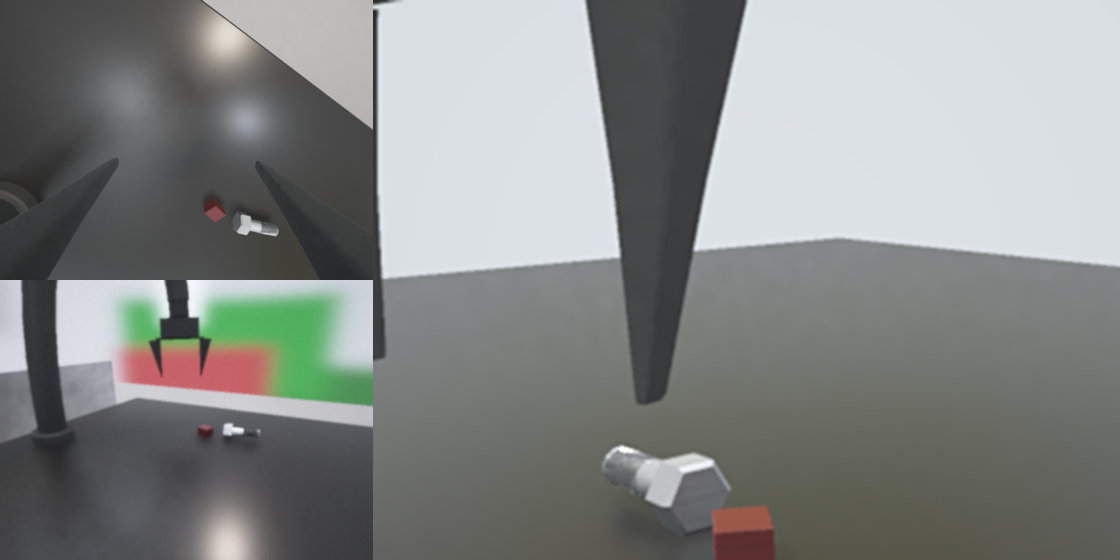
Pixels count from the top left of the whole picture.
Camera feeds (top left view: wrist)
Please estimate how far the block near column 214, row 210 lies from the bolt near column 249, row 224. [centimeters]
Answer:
6.4 cm.
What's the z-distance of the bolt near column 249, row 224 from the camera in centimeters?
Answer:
28.4 cm.
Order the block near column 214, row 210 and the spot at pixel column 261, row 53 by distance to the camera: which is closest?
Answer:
The spot at pixel column 261, row 53.
